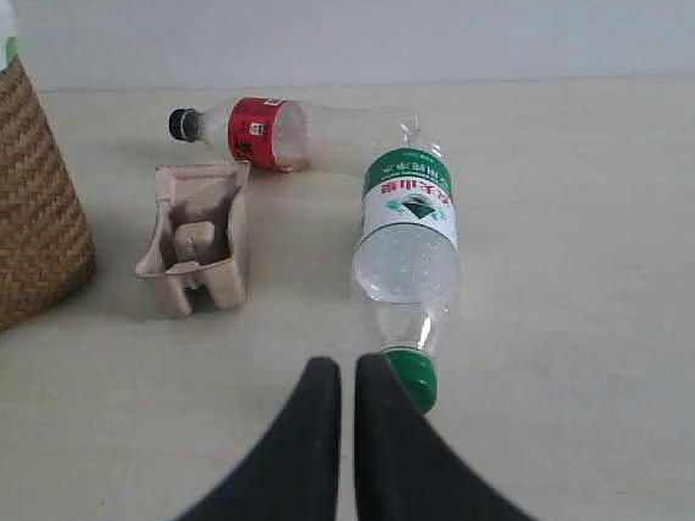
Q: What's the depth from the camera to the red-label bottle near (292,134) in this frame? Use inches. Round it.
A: approximately 20 in
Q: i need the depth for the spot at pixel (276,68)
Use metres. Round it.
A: approximately 0.69 m
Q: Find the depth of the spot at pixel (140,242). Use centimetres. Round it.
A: approximately 48 cm
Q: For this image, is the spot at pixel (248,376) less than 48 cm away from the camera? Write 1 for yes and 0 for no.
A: 1
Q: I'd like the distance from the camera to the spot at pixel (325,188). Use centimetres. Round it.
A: approximately 51 cm
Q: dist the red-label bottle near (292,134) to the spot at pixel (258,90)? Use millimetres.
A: approximately 221 mm
